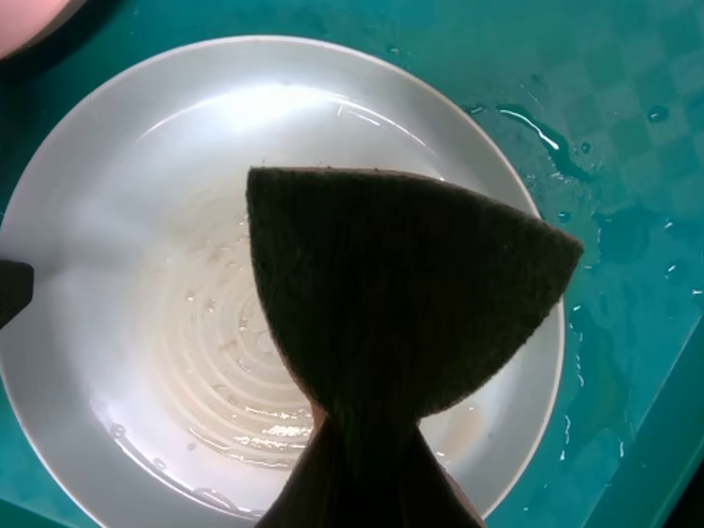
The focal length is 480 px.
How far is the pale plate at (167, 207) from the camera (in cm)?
16.5
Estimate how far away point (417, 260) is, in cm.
7.1
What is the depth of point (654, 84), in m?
0.15
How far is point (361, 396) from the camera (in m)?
0.07
